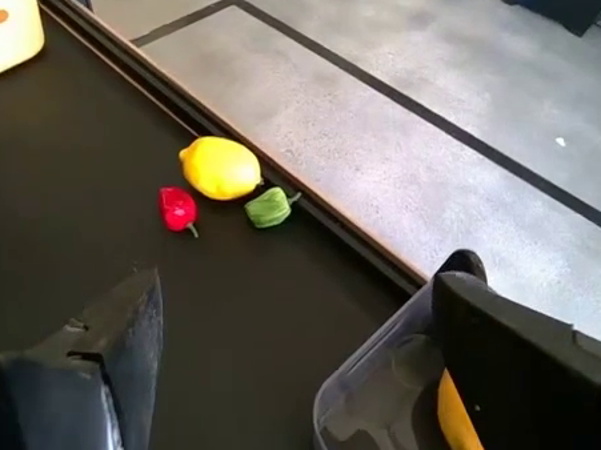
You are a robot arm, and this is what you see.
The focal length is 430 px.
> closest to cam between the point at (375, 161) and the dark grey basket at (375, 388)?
The dark grey basket at (375, 388)
